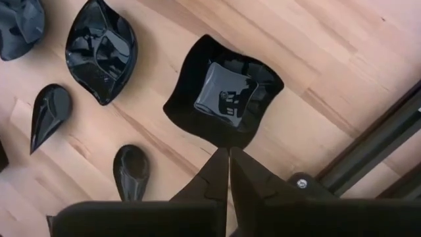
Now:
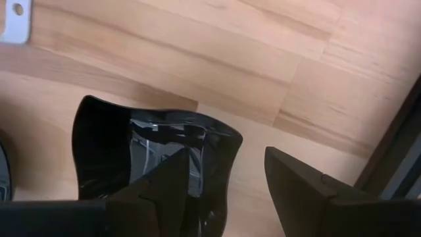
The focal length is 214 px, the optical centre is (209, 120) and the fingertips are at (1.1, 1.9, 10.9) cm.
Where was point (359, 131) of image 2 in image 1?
[354, 119]
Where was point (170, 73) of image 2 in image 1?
[250, 42]
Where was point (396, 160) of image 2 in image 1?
[371, 140]
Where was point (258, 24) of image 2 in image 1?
[315, 30]
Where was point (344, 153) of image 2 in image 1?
[340, 130]
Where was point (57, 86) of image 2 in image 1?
[177, 27]
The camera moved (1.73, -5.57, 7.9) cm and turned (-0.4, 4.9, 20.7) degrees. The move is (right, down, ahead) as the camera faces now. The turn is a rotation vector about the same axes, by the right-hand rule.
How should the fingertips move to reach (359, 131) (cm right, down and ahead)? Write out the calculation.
In image 1: (354, 119)
Lens distortion: small
Without the rotation = (354, 119) rotated by (0.4, -4.9, -20.7) degrees = (320, 72)
Disparity in y = 72 - 131 = -59 px
Pixels from centre = 72 - 120 = -48 px
Depth = (focal length * move down - pixels from centre * move ahead) / disparity = (214 * (-5.57) - (-48) * 7.9) / (-59) = (-1191.98 - (-379.2)) / (-59) = -812.78 / (-59) = 13.8 cm
Right of the camera = (x - centre x) * depth / focal length = (359 - 209) * 13.8 / 214 = 9.7 cm
Down from the camera = (y - centre y) * depth / focal length = (131 - 120) * 13.8 / 214 = 0.7 cm
From the fingertips = (right, down, depth) - fingertips = (9.7, 0.7, 13.8) - (1.1, 1.9, 10.9) = (8.6, -1.2, 2.9) cm
Is that point where the fingertips would close? no
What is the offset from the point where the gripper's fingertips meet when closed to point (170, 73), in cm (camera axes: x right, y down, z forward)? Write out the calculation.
In image 1: (250, 42)
Lens distortion: small
Without the rotation = (250, 42) rotated by (0.4, -4.9, -20.7) degrees = (202, 35)
Disparity in y = 35 - 73 = -38 px
Pixels from centre = 35 - 120 = -85 px
Depth = (focal length * move down - pixels from centre * move ahead) / disparity = (214 * (-5.57) - (-85) * 7.9) / (-38) = (-1191.98 - (-671.5)) / (-38) = -520.48 / (-38) = 13.7 cm
Right of the camera = (x - centre x) * depth / focal length = (170 - 209) * 13.7 / 214 = -2.5 cm
Down from the camera = (y - centre y) * depth / focal length = (73 - 120) * 13.7 / 214 = -3.0 cm
From the fingertips = (right, down, depth) - fingertips = (-2.5, -3.0, 13.7) - (1.1, 1.9, 10.9) = (-3.6, -4.9, 2.8) cm
Is that point where the fingertips would close? no
